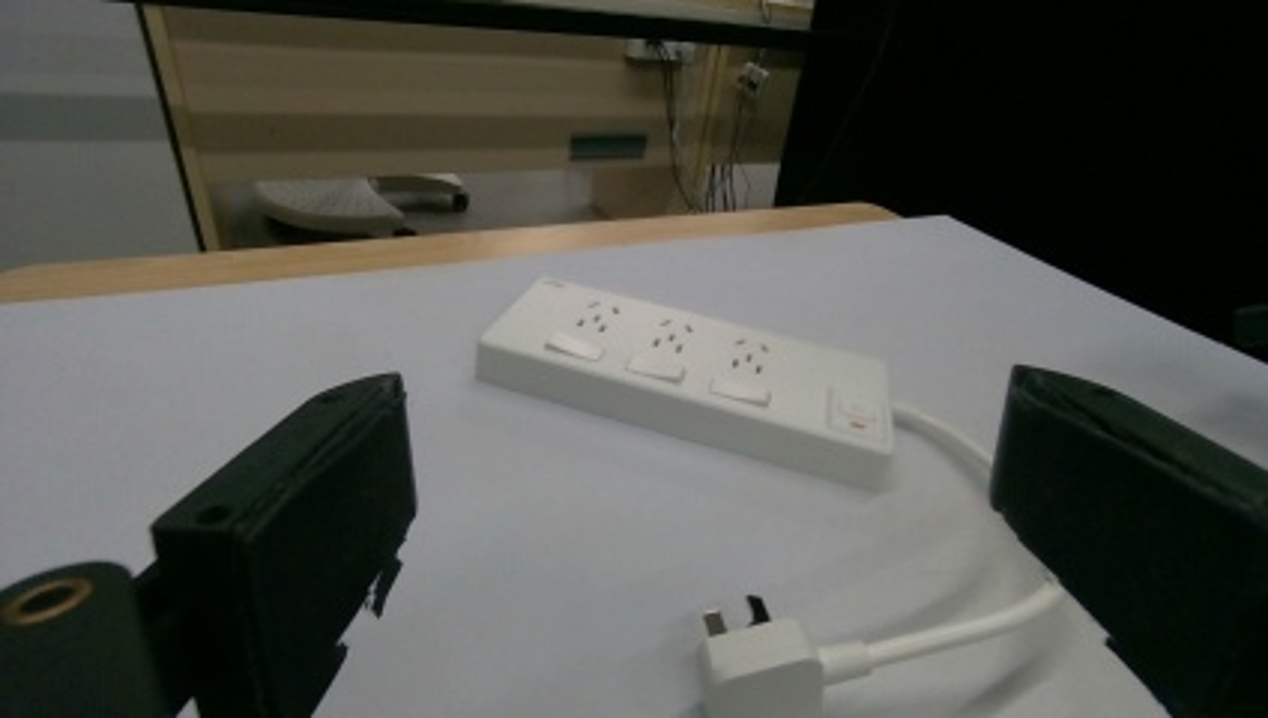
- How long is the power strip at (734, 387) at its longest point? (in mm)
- Maybe 211 mm.
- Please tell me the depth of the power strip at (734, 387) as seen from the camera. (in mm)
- 328 mm from the camera.
